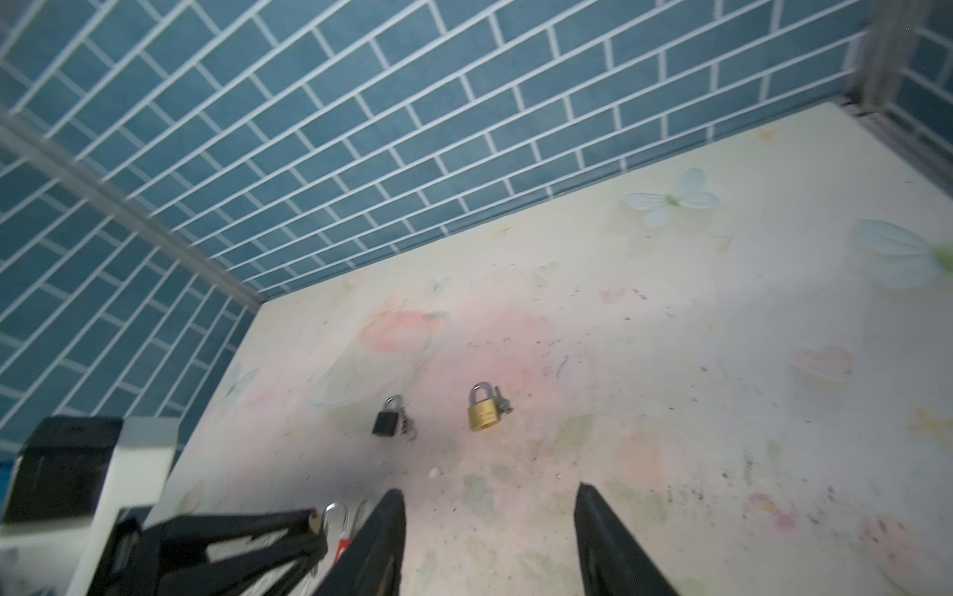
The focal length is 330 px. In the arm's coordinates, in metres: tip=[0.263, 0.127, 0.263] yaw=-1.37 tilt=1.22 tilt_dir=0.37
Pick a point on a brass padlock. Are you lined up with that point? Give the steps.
Brass padlock: pixel (484, 414)
Where the gripper would land if lowered vertically: (619, 580)
Gap right in the picture: about -0.110 m
Gap up in the picture: about 0.149 m
Picture right, in the arm's axes = (cos(yaw), sin(yaw)) = (cos(-1.37), sin(-1.37)) = (0.199, -0.980)
Picture up, in the arm's axes = (-sin(yaw), cos(yaw)) = (0.980, 0.199)
Move = gap right * picture right + gap up * picture up = -0.110 * (0.199, -0.980) + 0.149 * (0.980, 0.199) = (0.124, 0.137) m
Goal = tip + move = (0.263, 0.127) + (0.124, 0.137) = (0.387, 0.264) m
Distance to move = sqrt(0.124^2 + 0.137^2) = 0.185 m
Lined up (within 0.02 m)? 0.185 >= 0.02, so no
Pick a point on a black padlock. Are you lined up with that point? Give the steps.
Black padlock: pixel (388, 416)
Where the gripper would land if lowered vertically: (619, 580)
Gap right in the picture: about -0.248 m
Gap up in the picture: about 0.173 m
Picture right, in the arm's axes = (cos(yaw), sin(yaw)) = (cos(-1.37), sin(-1.37)) = (0.199, -0.980)
Picture up, in the arm's axes = (-sin(yaw), cos(yaw)) = (0.980, 0.199)
Move = gap right * picture right + gap up * picture up = -0.248 * (0.199, -0.980) + 0.173 * (0.980, 0.199) = (0.120, 0.277) m
Goal = tip + move = (0.263, 0.127) + (0.120, 0.277) = (0.383, 0.404) m
Distance to move = sqrt(0.120^2 + 0.277^2) = 0.302 m
Lined up (within 0.02 m)? 0.302 >= 0.02, so no
